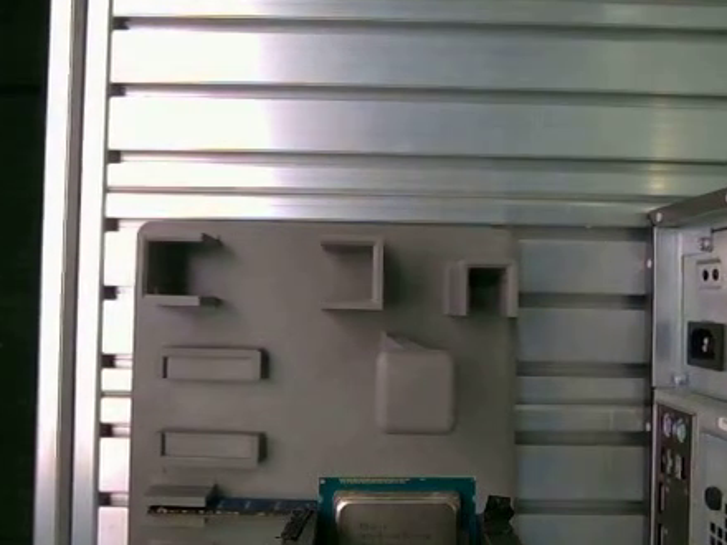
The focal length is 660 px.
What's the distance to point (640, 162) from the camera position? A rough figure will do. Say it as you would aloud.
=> thirty-nine centimetres
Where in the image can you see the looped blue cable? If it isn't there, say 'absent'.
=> absent
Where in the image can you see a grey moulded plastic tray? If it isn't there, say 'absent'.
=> (327, 370)
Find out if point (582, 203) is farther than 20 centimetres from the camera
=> yes
